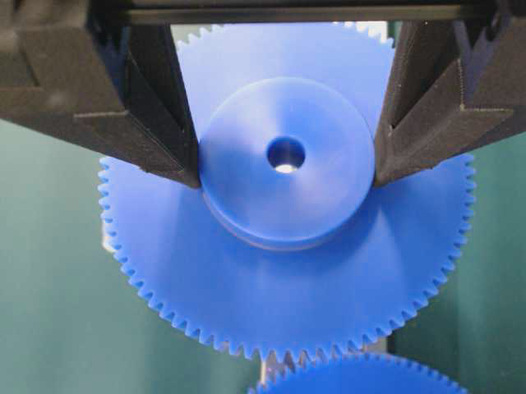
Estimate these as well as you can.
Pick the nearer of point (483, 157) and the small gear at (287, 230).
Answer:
The small gear at (287, 230) is in front.
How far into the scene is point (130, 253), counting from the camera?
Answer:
Roughly 0.161 m.
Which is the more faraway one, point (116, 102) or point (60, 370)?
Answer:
My answer is point (60, 370).
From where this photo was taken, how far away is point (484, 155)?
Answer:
I'd estimate 0.302 m.
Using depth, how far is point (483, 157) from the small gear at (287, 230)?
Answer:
Approximately 0.196 m.
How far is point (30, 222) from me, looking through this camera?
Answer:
Around 0.292 m.
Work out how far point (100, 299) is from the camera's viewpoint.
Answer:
0.286 m from the camera.
